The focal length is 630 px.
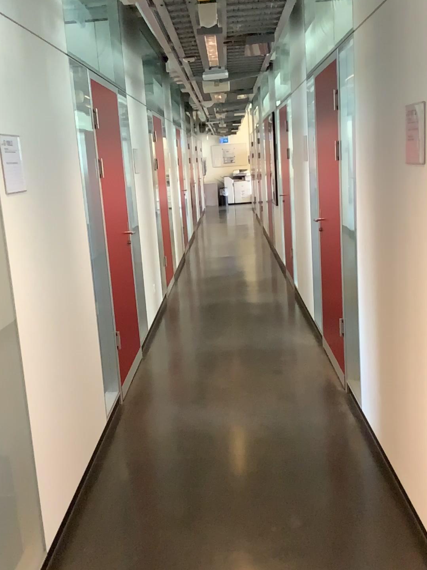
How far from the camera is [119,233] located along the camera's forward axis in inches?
179

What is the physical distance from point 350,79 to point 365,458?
1.96 metres

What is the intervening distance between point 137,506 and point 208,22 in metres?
2.44

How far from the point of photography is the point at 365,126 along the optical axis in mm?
2976

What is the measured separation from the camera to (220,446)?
11.4ft

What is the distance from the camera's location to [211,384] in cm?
451

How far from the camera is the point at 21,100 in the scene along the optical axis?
8.26 feet

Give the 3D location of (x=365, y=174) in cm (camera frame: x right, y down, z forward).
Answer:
(73, -53, 303)

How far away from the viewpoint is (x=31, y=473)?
7.85 ft

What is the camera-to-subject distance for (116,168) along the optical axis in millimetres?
4502

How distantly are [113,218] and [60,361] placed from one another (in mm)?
1703

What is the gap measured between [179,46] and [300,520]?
2.92 metres

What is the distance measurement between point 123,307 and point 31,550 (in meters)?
2.44

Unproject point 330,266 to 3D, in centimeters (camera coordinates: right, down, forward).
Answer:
(78, -13, 423)

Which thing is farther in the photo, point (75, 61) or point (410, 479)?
point (75, 61)

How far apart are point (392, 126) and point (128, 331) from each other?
282 centimetres

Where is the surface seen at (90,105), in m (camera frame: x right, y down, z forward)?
(-0.74, -1.08, 3.74)

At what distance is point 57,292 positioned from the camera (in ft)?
9.54

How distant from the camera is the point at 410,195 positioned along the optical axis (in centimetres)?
242

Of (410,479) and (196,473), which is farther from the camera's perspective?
(196,473)
